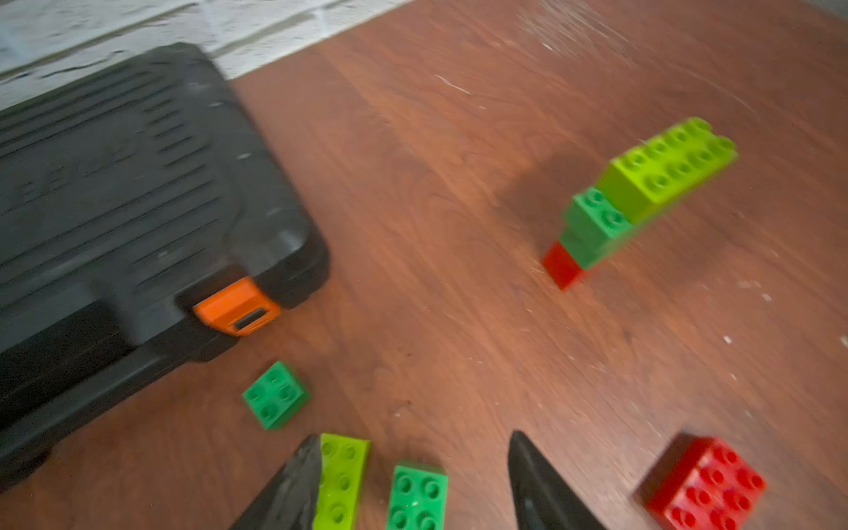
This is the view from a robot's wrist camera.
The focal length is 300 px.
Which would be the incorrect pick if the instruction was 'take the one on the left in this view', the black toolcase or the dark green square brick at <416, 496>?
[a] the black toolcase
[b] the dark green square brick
[b] the dark green square brick
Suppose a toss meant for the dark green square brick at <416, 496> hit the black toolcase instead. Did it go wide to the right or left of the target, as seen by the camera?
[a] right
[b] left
[b] left
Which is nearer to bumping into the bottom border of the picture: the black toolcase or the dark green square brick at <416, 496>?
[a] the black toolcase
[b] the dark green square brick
[b] the dark green square brick
